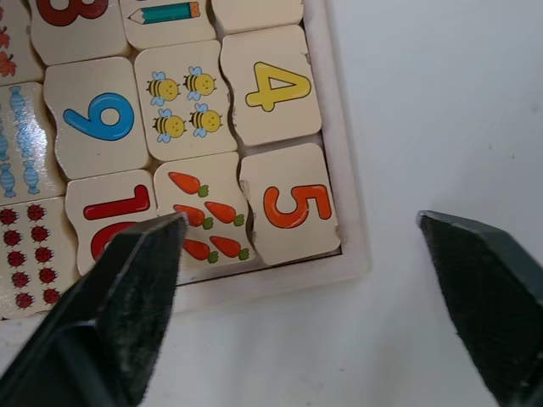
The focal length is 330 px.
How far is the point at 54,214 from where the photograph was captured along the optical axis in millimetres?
103

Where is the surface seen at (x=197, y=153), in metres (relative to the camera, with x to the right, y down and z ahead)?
(-0.023, -0.016, 0.104)

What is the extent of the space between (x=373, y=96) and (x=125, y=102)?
80 mm

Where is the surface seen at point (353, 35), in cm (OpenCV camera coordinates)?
(2.7, -5.5, 10.8)

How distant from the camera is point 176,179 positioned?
0.342ft

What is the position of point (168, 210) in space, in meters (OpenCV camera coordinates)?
(-0.032, 0.003, 0.105)

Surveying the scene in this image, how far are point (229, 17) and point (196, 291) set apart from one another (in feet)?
0.286

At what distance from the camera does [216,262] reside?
0.106 m

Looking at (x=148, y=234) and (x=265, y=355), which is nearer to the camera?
(x=148, y=234)

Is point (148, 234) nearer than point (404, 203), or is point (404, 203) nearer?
point (148, 234)

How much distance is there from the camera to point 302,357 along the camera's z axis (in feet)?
0.371

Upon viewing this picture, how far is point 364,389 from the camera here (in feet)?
0.371

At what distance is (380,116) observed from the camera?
11.0cm

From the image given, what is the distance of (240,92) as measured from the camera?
0.104 meters

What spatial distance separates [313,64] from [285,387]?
0.356ft

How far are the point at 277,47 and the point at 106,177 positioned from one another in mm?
67

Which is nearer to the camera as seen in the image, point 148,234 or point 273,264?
point 148,234

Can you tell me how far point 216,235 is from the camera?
10.6cm

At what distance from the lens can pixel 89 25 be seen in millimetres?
100

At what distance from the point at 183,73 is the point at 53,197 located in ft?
0.184

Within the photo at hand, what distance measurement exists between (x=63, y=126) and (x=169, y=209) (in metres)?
0.041
